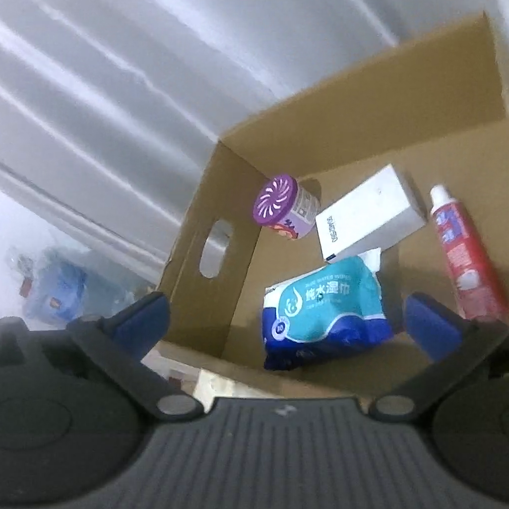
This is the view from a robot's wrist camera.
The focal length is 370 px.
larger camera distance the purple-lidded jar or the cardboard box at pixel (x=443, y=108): The purple-lidded jar
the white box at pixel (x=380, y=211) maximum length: 4.1 inches
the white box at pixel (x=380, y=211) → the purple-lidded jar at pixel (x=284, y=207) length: 5.2 inches
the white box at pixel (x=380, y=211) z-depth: 13.3 inches
